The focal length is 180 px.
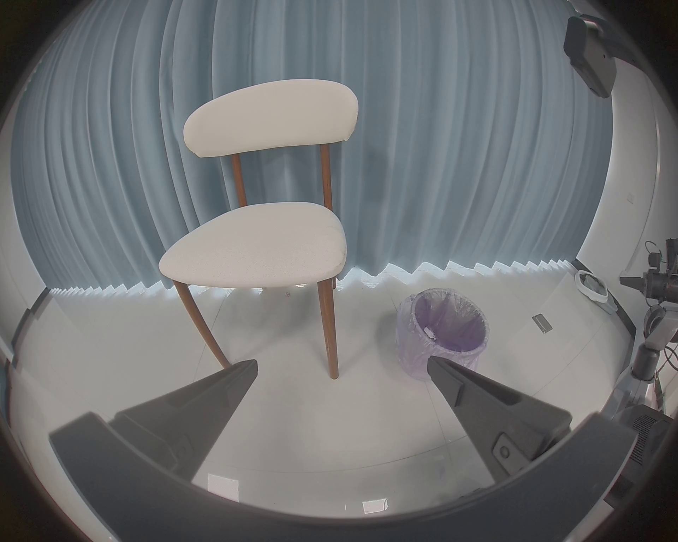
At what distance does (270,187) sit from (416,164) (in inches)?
23.26

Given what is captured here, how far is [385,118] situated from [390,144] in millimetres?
101

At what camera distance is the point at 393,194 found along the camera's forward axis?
0.688m

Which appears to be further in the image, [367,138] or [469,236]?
[469,236]

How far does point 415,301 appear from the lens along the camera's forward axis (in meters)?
0.540

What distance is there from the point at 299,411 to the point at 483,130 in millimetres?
1308

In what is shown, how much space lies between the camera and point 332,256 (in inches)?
11.60

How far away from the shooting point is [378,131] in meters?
0.552

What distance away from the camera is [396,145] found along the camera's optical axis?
0.588 meters

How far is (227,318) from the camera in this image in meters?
0.811

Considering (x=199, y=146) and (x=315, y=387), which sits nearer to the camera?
(x=199, y=146)

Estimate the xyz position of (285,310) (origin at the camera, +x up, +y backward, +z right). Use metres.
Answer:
(-0.186, -0.842, -0.257)

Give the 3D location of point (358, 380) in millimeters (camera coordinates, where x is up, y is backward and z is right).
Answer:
(-377, -573, 69)

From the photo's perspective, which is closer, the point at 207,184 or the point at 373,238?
the point at 207,184

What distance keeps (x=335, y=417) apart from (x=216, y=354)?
0.412 meters

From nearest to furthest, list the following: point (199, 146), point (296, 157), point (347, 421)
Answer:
point (199, 146)
point (347, 421)
point (296, 157)

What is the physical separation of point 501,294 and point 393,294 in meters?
0.644

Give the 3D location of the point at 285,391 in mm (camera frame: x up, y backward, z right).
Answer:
(-414, -546, -183)

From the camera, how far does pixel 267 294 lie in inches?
36.57

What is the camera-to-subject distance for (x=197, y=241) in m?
0.340

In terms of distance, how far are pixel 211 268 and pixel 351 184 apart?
0.574 meters

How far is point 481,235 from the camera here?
868 mm

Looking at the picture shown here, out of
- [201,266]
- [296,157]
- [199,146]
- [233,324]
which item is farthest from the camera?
[233,324]
